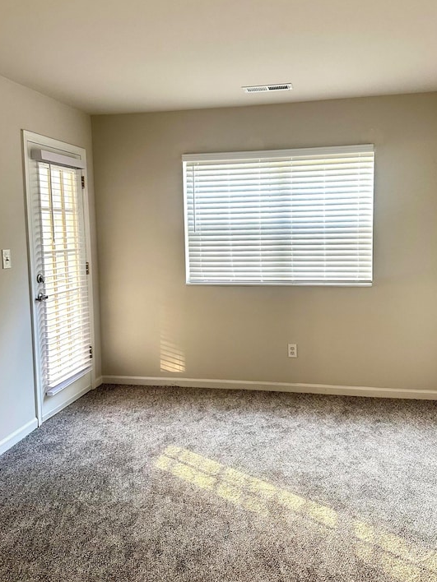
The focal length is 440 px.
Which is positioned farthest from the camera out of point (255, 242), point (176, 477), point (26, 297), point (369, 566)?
point (255, 242)

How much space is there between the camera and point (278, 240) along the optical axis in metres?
3.88

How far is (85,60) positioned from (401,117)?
8.09 feet

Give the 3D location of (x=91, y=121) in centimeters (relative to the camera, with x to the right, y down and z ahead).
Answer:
(-118, -159, 407)

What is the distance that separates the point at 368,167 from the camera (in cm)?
361

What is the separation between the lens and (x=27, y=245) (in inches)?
128

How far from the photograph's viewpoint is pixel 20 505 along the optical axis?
2.50m

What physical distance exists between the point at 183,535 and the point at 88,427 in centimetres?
150

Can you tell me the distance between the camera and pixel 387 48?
2503mm

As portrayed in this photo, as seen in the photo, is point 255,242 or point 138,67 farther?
point 255,242

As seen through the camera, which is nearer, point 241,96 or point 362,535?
point 362,535

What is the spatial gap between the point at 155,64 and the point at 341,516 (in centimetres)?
281

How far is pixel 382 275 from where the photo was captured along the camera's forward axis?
3.70 m

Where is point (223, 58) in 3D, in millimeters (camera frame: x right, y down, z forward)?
(31, -1434, 2645)

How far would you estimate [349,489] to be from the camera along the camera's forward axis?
2.51m

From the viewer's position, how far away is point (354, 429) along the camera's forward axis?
10.6 feet

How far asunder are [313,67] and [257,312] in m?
2.05

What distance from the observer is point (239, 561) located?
79.0 inches

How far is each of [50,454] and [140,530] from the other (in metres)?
1.10

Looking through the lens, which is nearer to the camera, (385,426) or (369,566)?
(369,566)

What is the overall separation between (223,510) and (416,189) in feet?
9.25

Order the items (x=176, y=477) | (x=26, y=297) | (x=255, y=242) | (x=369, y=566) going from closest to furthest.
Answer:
(x=369, y=566) < (x=176, y=477) < (x=26, y=297) < (x=255, y=242)

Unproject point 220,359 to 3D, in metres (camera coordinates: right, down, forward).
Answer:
(0.03, 0.63, 4.12)
